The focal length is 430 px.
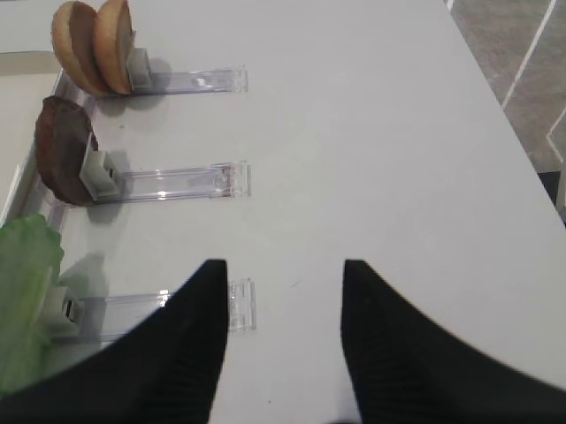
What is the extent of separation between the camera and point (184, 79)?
497 mm

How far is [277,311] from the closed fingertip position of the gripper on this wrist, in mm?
222

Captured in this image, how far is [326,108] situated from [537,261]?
0.247 m

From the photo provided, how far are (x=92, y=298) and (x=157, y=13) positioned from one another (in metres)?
0.402

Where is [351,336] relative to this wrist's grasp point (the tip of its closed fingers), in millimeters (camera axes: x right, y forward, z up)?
(17, -13, -10)

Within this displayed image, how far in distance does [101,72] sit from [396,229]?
325mm

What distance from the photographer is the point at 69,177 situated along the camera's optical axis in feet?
1.146

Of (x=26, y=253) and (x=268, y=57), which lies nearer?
(x=26, y=253)

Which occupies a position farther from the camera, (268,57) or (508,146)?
(268,57)

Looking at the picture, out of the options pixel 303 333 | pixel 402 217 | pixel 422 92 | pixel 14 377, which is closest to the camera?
pixel 14 377

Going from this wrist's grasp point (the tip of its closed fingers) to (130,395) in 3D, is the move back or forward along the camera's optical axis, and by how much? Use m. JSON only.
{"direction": "back", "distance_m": 0.065}

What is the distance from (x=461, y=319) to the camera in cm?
33.1

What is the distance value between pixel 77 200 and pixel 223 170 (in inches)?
5.09

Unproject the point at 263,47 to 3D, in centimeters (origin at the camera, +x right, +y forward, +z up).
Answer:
(-2.6, 53.3, 18.7)

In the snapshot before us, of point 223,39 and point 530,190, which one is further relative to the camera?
point 223,39

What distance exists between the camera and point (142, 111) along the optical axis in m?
0.467

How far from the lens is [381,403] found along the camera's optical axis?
0.084 meters

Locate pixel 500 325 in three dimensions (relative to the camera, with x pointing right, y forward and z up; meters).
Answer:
(0.162, 0.328, -0.096)

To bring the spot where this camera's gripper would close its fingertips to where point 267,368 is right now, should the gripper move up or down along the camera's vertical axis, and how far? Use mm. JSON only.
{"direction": "down", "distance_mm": 97}

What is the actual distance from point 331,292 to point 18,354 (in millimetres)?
217

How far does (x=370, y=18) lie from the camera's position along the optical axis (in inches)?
22.40

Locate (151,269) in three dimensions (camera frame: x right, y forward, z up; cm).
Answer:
(-11.0, 35.7, -5.9)

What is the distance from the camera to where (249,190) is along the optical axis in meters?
0.404

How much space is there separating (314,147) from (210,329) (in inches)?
13.81

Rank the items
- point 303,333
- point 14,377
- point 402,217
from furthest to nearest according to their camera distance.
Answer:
point 402,217 > point 303,333 > point 14,377

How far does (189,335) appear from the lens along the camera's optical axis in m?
0.079

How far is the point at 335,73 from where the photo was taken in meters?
0.502
